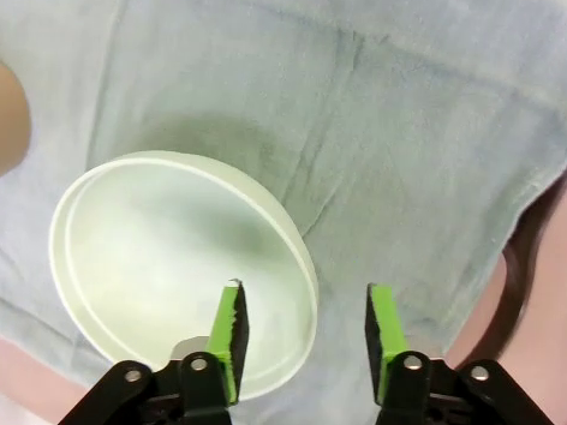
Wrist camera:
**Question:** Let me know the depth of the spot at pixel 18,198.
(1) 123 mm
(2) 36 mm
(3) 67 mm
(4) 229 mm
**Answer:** (4)

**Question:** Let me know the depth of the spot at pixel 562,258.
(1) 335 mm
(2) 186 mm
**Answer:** (2)

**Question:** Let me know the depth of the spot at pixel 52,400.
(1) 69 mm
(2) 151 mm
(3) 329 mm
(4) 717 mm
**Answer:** (3)

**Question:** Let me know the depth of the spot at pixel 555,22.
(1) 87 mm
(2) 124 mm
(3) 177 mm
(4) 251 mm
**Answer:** (2)

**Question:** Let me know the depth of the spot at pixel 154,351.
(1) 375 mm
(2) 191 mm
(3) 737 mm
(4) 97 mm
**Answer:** (2)

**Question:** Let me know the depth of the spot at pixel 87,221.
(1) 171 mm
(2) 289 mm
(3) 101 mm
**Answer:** (1)

